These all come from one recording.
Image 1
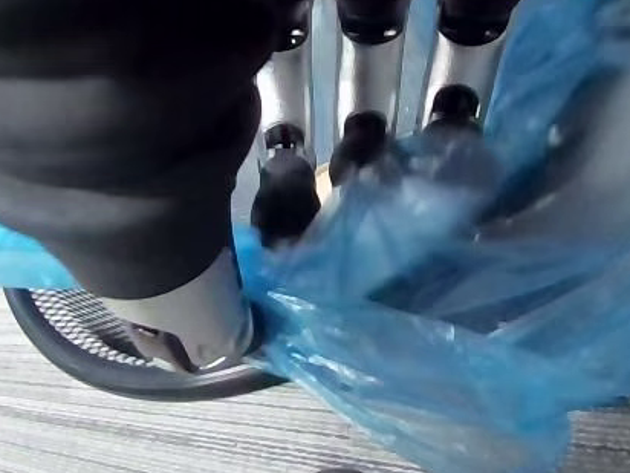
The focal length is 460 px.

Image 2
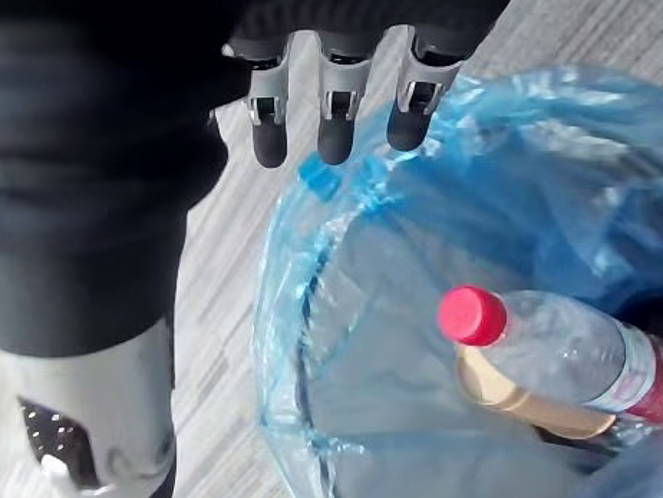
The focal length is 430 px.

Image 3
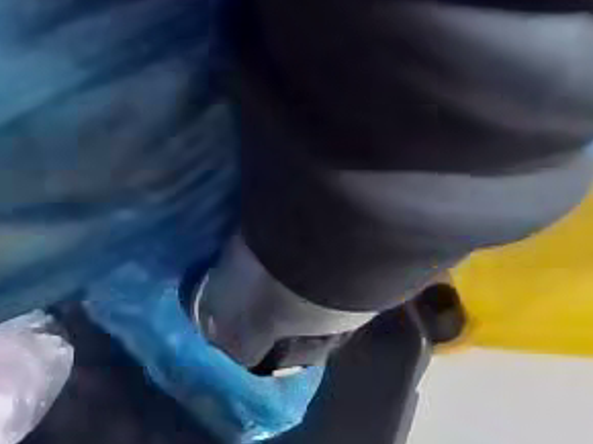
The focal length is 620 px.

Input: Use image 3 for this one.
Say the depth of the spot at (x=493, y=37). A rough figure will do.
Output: About 10 cm.
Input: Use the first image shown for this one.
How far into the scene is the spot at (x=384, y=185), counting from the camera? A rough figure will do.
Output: About 14 cm.
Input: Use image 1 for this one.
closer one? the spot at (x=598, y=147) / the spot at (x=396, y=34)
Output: The spot at (x=396, y=34).
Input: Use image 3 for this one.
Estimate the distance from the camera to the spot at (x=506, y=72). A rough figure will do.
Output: About 10 cm.
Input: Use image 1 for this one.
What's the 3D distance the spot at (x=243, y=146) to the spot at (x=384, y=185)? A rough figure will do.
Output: About 8 cm.
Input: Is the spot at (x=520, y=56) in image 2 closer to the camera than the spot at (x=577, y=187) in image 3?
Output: Nope.
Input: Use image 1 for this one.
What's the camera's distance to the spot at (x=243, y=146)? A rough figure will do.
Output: About 7 cm.
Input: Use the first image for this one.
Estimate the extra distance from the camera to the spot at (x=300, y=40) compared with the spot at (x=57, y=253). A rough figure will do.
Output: About 4 cm.
